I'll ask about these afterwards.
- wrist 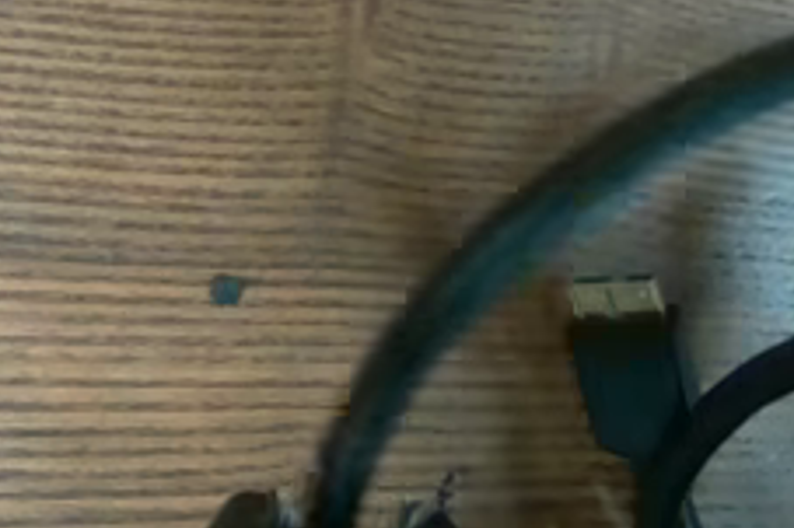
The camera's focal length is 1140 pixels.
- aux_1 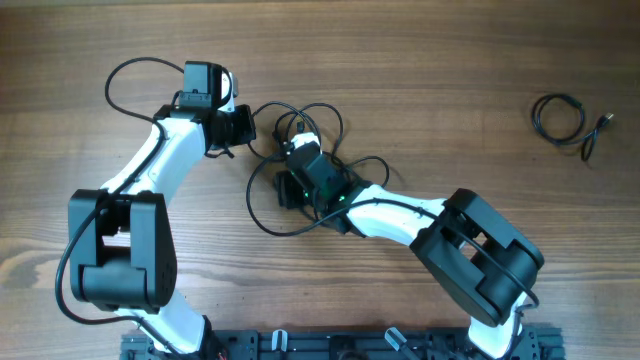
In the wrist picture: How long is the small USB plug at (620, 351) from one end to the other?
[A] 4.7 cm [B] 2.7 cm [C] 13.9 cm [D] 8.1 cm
[B] 2.7 cm
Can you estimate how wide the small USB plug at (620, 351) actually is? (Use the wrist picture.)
1.4 cm
